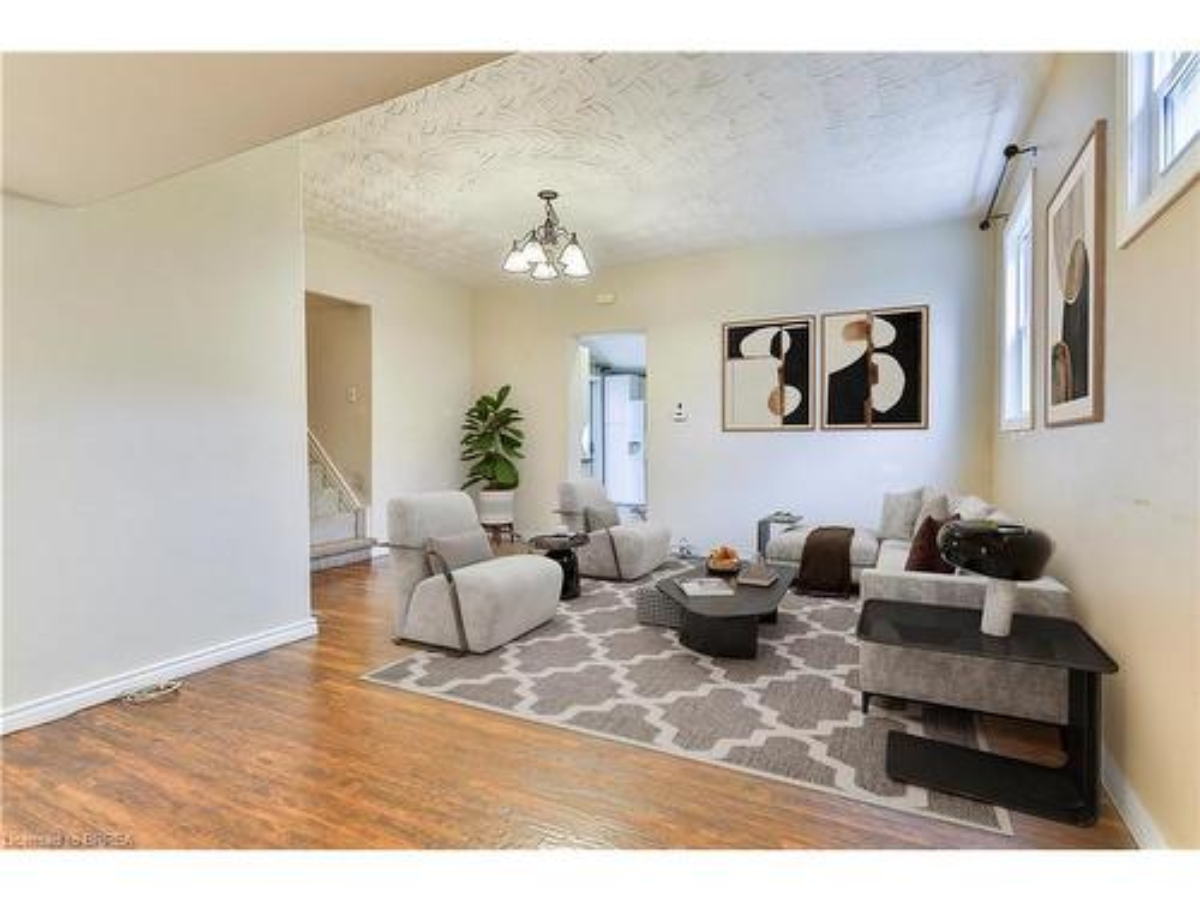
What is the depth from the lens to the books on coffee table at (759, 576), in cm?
364.6
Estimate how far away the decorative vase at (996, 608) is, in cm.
217.8
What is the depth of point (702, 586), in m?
3.55
